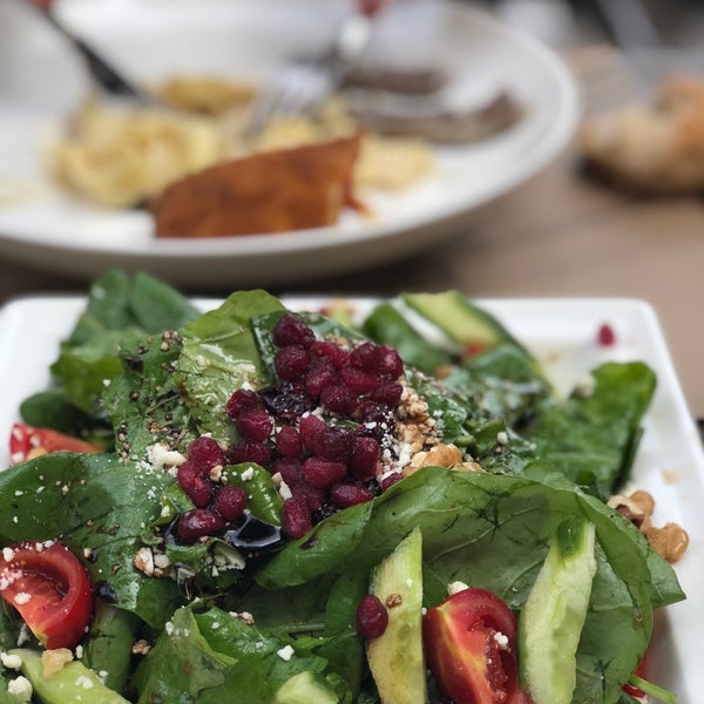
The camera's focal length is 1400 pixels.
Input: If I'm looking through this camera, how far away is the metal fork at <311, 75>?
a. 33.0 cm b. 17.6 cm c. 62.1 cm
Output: c
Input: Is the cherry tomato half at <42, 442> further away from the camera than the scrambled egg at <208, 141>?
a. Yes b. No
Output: b
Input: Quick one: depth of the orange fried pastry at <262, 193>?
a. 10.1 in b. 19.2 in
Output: b
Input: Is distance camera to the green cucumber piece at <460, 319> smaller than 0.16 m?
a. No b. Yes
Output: a
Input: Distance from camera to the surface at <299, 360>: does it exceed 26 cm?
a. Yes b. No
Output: a
